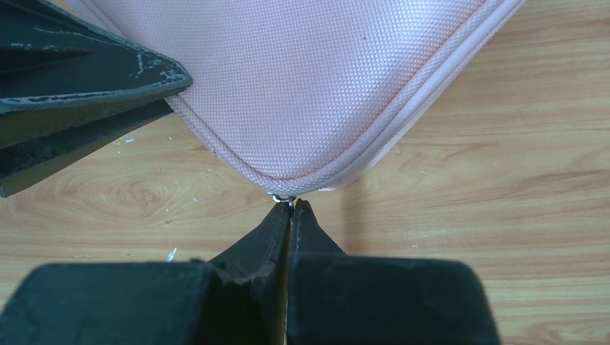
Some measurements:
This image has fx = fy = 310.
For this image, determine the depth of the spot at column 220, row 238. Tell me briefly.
Maybe 22.6 centimetres.

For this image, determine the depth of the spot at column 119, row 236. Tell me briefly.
Maybe 24.5 centimetres.

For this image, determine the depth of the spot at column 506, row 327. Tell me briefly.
Maybe 18.1 centimetres.

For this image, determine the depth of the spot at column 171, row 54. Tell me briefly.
Maybe 14.7 centimetres.

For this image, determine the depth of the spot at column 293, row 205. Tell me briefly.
Maybe 13.4 centimetres.

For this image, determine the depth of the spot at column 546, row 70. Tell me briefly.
Maybe 19.0 centimetres.

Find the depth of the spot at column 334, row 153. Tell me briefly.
Estimated at 12.0 centimetres.

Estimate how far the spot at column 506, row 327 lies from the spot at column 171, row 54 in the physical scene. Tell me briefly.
Roughly 23.9 centimetres.

